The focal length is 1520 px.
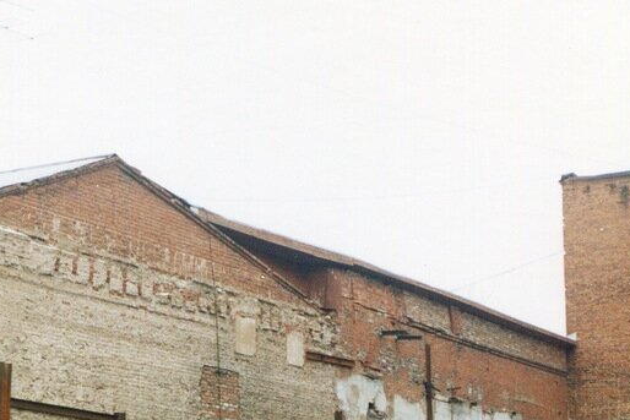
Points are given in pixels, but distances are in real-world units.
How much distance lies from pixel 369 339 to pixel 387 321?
99 centimetres

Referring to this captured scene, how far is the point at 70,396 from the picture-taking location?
24.3m

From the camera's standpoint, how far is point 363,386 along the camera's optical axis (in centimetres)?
3174

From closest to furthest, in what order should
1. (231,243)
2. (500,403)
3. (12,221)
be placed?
1. (12,221)
2. (231,243)
3. (500,403)

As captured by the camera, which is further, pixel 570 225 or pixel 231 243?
pixel 570 225

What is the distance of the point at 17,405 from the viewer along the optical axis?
76.1 ft

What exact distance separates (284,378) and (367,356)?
10.3ft

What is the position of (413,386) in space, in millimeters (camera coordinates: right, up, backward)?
(2168, -3899, -33482)

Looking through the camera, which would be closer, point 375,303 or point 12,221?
point 12,221

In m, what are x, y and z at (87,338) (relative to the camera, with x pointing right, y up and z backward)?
(-3.65, -2.09, -24.93)

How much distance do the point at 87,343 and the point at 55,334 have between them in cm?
75

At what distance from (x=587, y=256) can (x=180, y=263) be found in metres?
15.7

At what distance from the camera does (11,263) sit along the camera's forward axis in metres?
23.8

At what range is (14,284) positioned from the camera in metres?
23.8

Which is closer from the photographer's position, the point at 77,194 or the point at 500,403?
the point at 77,194

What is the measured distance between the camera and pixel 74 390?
24388 millimetres

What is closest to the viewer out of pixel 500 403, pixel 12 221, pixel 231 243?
pixel 12 221

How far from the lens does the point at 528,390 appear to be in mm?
38358

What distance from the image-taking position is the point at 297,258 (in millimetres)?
31944

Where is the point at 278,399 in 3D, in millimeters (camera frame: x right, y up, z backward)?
(-693, -3627, -29102)

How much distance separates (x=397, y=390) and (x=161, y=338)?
800cm

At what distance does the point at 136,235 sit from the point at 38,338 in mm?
3233

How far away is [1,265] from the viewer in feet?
77.4
